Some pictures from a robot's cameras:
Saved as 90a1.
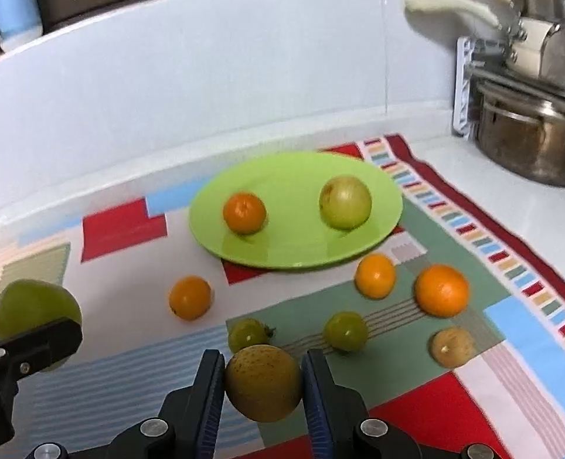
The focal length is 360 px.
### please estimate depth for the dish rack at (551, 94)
329 mm

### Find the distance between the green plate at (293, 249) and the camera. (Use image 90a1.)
319 mm

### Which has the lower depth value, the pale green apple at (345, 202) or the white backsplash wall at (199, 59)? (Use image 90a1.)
the pale green apple

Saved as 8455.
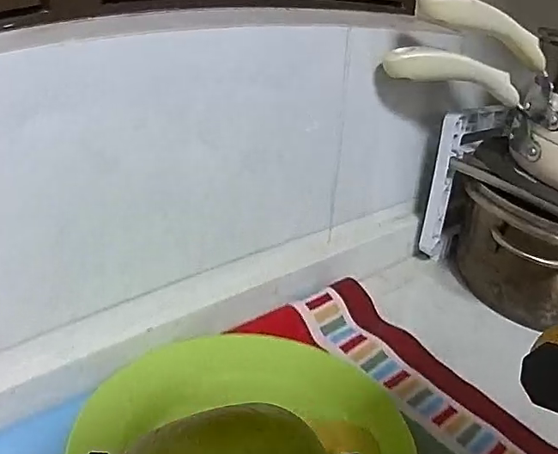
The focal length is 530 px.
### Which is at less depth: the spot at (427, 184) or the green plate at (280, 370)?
the green plate at (280, 370)

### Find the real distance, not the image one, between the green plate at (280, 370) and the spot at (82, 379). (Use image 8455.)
143 mm

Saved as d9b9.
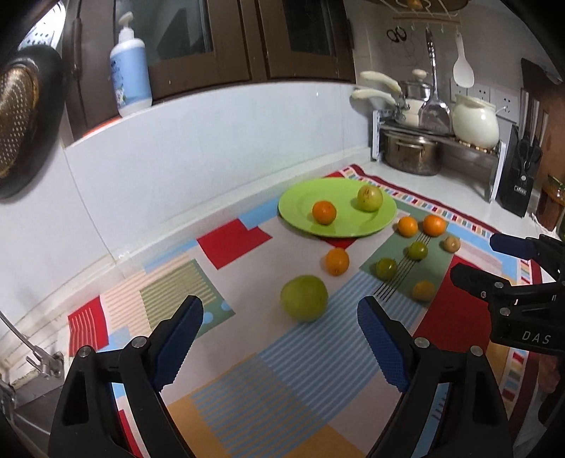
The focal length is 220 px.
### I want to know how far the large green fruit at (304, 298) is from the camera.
201 mm

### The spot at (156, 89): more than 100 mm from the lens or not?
yes

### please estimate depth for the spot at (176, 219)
338 mm

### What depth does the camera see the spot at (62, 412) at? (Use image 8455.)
322 mm

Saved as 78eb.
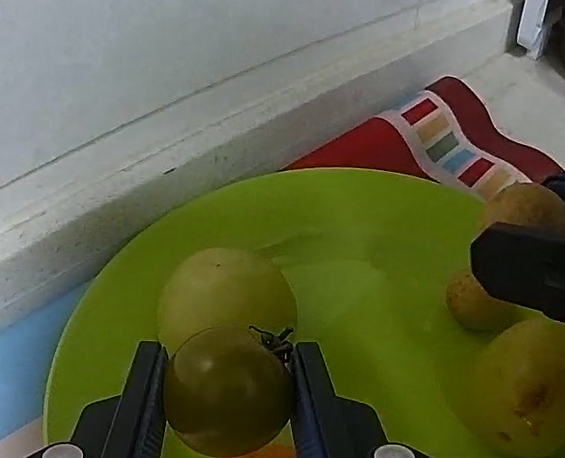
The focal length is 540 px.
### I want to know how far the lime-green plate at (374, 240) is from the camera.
237 mm

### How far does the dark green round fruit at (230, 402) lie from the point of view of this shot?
101 mm

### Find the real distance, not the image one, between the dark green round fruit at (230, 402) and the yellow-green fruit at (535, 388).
97 mm

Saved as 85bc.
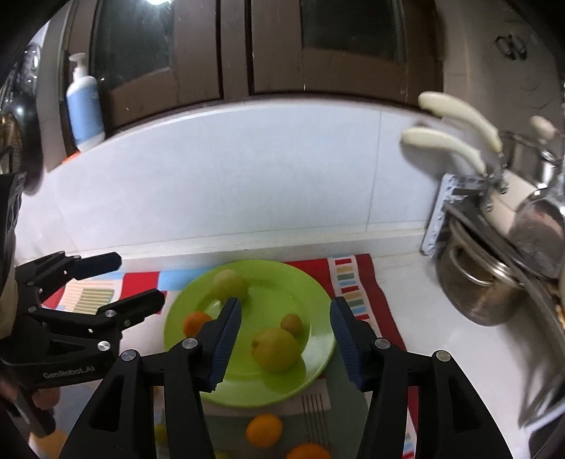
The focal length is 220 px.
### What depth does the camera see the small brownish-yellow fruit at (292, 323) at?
242 mm

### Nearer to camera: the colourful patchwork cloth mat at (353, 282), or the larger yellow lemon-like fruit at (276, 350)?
the larger yellow lemon-like fruit

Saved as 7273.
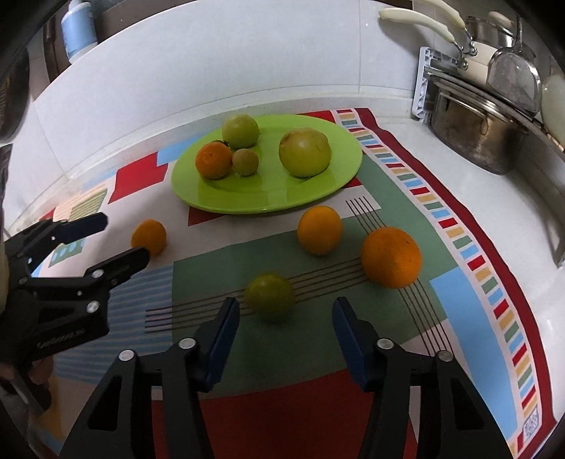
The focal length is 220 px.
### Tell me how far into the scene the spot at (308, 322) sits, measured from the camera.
129 mm

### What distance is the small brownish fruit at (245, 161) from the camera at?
205 mm

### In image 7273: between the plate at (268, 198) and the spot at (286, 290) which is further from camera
the plate at (268, 198)

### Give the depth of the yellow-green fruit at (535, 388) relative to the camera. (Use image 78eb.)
143 mm

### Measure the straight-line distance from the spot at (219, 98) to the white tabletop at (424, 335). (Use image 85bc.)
450 mm

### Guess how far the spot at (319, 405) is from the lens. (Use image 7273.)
96 mm

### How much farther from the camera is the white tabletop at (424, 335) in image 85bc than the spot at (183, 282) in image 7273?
78 mm

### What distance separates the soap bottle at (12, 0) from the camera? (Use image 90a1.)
263 mm

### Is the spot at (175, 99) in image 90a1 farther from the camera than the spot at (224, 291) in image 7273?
yes

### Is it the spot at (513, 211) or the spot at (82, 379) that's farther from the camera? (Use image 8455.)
the spot at (513, 211)

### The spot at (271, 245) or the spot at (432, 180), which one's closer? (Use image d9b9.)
the spot at (271, 245)

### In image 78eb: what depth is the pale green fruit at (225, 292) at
173 mm

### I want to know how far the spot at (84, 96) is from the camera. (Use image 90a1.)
358 mm

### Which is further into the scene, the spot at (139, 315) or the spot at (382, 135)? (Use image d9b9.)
the spot at (382, 135)

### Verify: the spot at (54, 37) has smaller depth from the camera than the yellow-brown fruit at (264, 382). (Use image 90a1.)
no

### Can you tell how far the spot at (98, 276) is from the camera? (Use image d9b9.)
262 mm

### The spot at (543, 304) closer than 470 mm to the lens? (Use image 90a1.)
yes

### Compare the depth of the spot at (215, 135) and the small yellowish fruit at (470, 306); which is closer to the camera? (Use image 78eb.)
the small yellowish fruit at (470, 306)

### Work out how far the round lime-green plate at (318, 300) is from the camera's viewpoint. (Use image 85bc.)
275 mm

